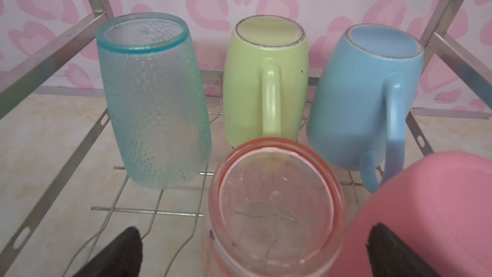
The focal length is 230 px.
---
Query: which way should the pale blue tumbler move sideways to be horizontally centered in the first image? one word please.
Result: right
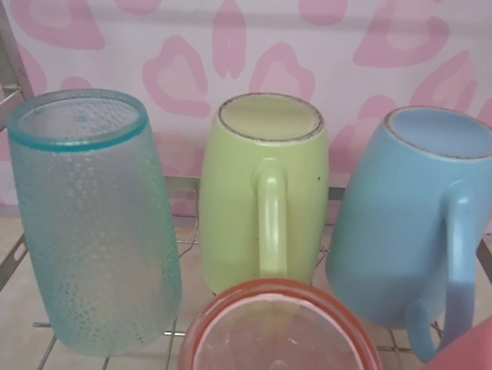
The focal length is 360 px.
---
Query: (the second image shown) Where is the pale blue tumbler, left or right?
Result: left
